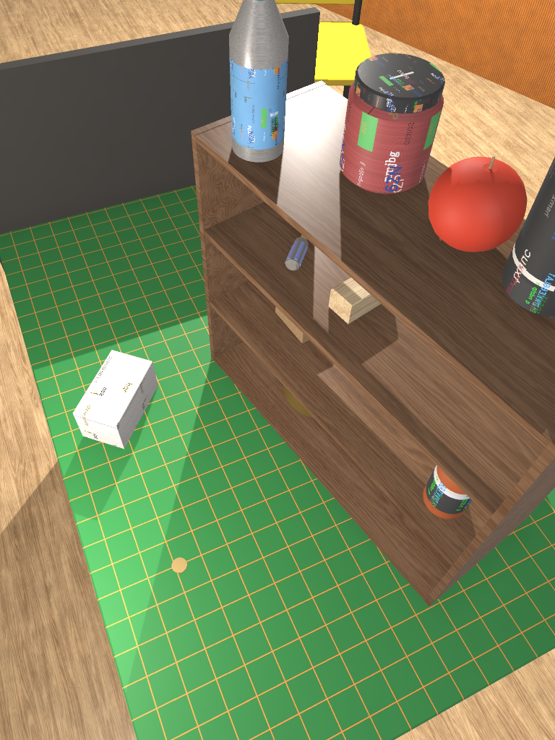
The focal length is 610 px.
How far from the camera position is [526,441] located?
596 millimetres

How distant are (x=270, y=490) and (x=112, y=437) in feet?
0.775

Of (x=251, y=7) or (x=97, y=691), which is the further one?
(x=97, y=691)

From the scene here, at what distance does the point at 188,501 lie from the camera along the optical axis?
2.749 ft

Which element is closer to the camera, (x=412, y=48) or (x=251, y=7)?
(x=251, y=7)

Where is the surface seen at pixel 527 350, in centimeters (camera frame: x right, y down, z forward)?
(20.2, -1.6, 49.4)

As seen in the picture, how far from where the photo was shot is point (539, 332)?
19.90 inches

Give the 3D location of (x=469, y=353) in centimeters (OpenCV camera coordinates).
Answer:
(15.4, -1.3, 49.0)

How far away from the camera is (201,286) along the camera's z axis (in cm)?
107.9

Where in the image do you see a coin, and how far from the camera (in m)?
(179,565), 0.783 m

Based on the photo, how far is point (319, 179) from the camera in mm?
617

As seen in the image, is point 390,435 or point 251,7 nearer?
point 251,7

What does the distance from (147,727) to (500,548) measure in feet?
1.605

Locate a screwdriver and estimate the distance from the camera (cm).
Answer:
(297,254), 71.6 cm

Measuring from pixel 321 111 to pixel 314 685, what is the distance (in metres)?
0.660

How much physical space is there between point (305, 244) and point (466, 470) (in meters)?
0.324

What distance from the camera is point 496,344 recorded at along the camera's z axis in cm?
49.7

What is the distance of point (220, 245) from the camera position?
2.450 ft

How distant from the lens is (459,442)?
593 mm
